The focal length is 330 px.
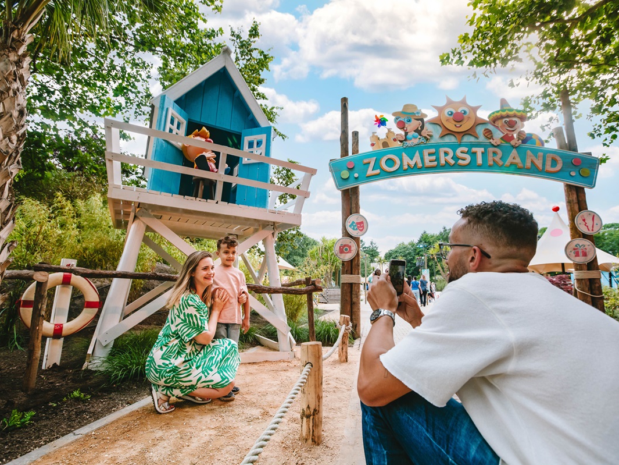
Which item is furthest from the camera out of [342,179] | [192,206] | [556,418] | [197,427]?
[342,179]

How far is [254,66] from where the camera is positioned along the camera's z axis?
36.6 ft

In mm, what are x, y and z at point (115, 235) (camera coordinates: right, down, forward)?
(-4704, 84, 7963)

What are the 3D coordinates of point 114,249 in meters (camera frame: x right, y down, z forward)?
(-4.44, 0.40, 7.50)

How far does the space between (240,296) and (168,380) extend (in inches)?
62.7

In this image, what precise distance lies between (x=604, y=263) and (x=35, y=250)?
674 inches

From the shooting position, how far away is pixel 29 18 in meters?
3.39

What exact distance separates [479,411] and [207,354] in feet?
9.08

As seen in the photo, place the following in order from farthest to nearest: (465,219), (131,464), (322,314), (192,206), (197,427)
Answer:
(322,314) → (192,206) → (197,427) → (131,464) → (465,219)

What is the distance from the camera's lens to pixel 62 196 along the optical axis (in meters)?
8.61

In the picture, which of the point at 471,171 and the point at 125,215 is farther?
the point at 471,171

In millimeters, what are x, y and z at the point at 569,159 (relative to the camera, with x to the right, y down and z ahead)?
(6565, -1847, 8122)

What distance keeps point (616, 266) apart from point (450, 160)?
702 cm

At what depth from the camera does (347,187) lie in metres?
8.10

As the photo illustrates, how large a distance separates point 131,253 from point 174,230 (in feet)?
5.44

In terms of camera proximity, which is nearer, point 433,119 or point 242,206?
point 242,206

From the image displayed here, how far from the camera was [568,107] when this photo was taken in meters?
8.45

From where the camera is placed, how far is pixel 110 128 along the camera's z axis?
4431mm

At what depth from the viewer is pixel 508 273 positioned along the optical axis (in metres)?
1.21

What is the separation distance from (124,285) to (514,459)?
16.1ft

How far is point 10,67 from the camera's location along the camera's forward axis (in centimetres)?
320

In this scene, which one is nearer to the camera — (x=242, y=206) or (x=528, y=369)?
(x=528, y=369)

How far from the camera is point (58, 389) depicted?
3583 mm
